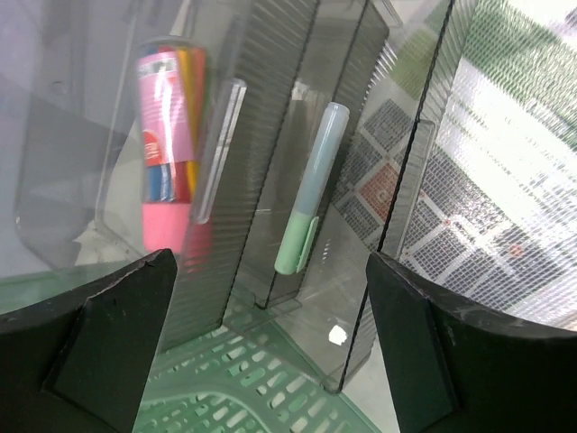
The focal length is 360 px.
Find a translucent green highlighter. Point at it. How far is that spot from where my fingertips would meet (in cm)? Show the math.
Where the fingertips would meet: at (269, 259), depth ≈ 14.9 cm
Translucent green highlighter: at (291, 238), depth ≈ 26.4 cm
Ahead = object depth - fingertip depth = 26.4 - 14.9 = 11.5 cm
Right of the fingertips ≈ 1.3 cm
Down from the fingertips ≈ -0.3 cm
Total distance = √(ahead² + right² + down²) = √(11.5² + 1.3² + (-0.3)²) = 11.6 cm
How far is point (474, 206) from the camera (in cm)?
24.6
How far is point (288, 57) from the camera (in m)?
0.184
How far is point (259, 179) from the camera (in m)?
0.207
